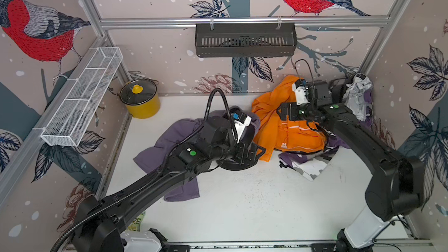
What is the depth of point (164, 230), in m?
0.834
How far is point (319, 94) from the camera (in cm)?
68.9
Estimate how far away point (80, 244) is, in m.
0.429
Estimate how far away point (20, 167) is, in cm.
57.4
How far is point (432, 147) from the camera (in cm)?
73.9
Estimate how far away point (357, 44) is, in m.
1.046
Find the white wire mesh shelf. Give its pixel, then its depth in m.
(79, 98), 0.791 m
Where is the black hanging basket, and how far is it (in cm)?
(214, 40), 108.2 cm
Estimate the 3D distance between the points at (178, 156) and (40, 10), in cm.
62.8
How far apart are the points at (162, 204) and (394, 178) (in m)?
0.741
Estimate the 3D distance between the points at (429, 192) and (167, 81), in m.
1.193
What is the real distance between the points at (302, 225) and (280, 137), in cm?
36.8
